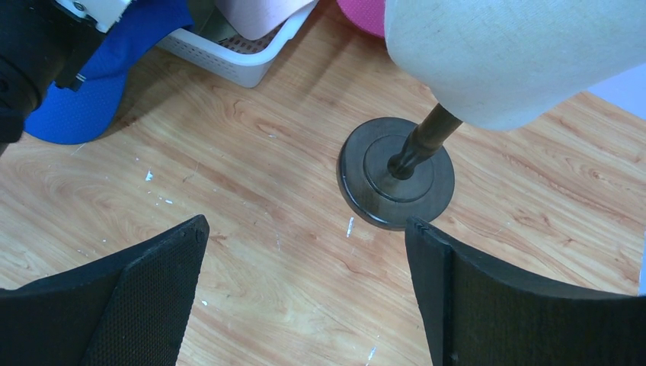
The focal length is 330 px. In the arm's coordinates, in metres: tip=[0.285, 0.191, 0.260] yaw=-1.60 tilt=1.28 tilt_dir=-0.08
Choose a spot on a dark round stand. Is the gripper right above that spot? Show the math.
Dark round stand: pixel (396, 171)
Where the gripper would land: (285, 282)
Gap right in the picture ≈ 0.128 m
Gap up in the picture ≈ 0.128 m
Picture right, in the arm's axes = (cos(yaw), sin(yaw)) = (cos(-1.60), sin(-1.60)) = (-0.029, -1.000)
Picture up, in the arm's axes = (-sin(yaw), cos(yaw)) = (1.000, -0.029)
Move = gap right × picture right + gap up × picture up = 0.128 × (-0.029, -1.000) + 0.128 × (1.000, -0.029) = (0.124, -0.132) m
New position = tip + move = (0.285, 0.191) + (0.124, -0.132) = (0.409, 0.059) m
Length of the move = √(0.124² + (-0.132)²) = 0.181 m
Lined up (within 0.02 m)? 0.181 ≥ 0.02, so no
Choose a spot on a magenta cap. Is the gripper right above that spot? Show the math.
Magenta cap: pixel (362, 15)
Where the gripper would land: (285, 282)
Gap right in the picture ≈ 0.081 m
Gap up in the picture ≈ 0.318 m
Picture right, in the arm's axes = (cos(yaw), sin(yaw)) = (cos(-1.60), sin(-1.60)) = (-0.029, -1.000)
Picture up, in the arm's axes = (-sin(yaw), cos(yaw)) = (1.000, -0.029)
Move = gap right × picture right + gap up × picture up = 0.081 × (-0.029, -1.000) + 0.318 × (1.000, -0.029) = (0.316, -0.090) m
New position = tip + move = (0.285, 0.191) + (0.316, -0.090) = (0.601, 0.101) m
Length of the move = √(0.316² + (-0.090)²) = 0.329 m
Lined up (within 0.02 m)? 0.329 ≥ 0.02, so no
